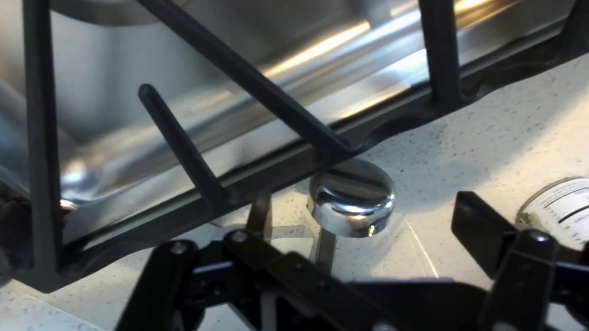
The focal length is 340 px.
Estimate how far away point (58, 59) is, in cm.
17.2
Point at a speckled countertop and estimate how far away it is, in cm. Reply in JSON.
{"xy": [469, 151], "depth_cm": 25.8}
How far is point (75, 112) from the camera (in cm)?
19.1
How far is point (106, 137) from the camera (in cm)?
20.4
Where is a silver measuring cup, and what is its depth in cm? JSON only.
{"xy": [352, 198], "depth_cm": 20.6}
